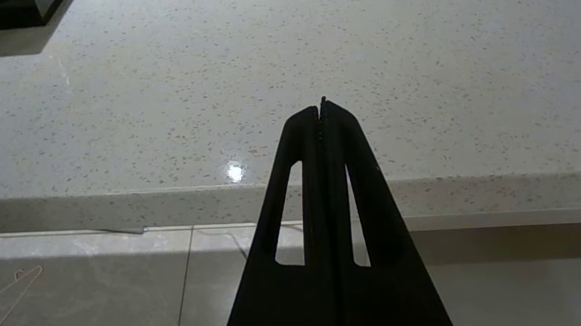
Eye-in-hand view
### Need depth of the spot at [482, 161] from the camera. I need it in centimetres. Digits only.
29.5

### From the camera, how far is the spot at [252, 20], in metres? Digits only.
0.410

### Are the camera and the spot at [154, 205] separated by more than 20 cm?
Yes

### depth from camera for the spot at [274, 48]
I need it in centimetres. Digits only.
38.2

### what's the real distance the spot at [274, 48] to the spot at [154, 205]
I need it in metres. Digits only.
0.170

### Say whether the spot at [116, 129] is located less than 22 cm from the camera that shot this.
No

